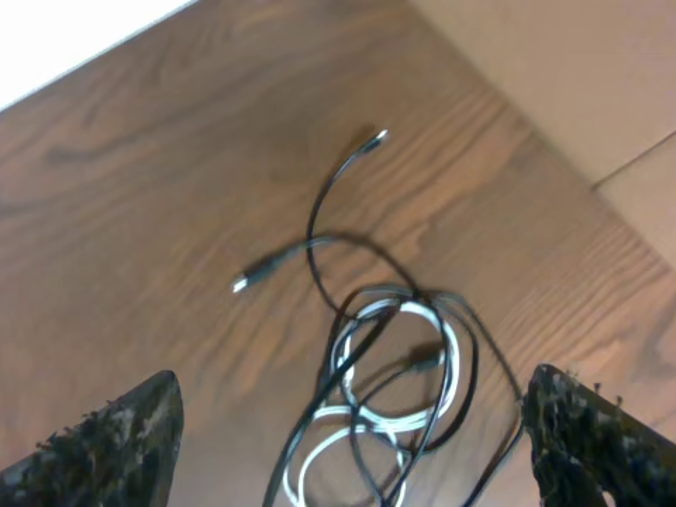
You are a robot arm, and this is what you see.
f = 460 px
Point (258, 478) is how far from the camera?
Approximately 36.2 centimetres.
Point (228, 52) is how far from the camera?
Approximately 46.9 centimetres.
Point (176, 302) is how far from the camera?
Approximately 39.7 centimetres.
